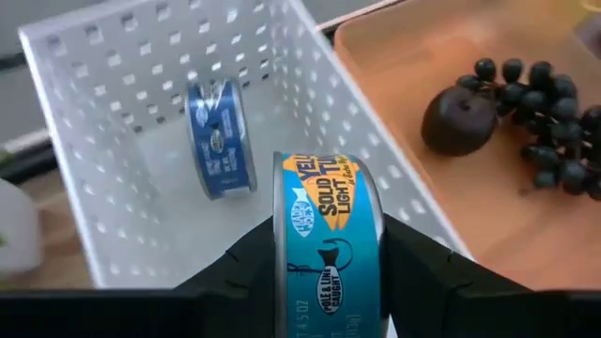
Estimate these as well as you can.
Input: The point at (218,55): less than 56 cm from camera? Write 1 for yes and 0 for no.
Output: 1
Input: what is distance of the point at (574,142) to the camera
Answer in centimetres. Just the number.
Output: 24.1
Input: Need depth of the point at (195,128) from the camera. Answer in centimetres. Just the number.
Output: 17.9
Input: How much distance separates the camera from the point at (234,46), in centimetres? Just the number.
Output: 22.7
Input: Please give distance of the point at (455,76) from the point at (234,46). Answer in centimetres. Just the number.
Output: 22.3
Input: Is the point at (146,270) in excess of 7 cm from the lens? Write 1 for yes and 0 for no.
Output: 1
